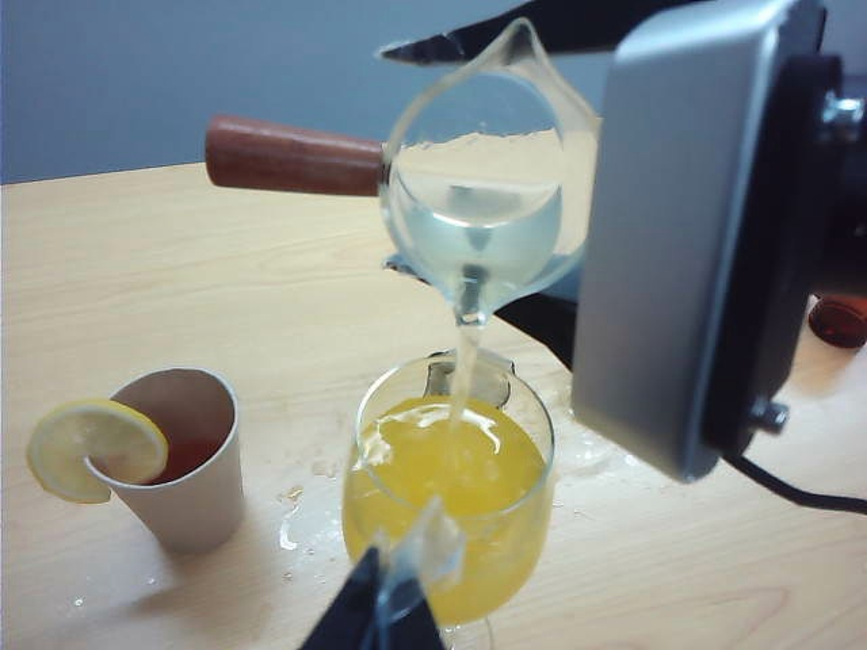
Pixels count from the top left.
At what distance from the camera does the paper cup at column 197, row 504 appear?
~0.322 meters
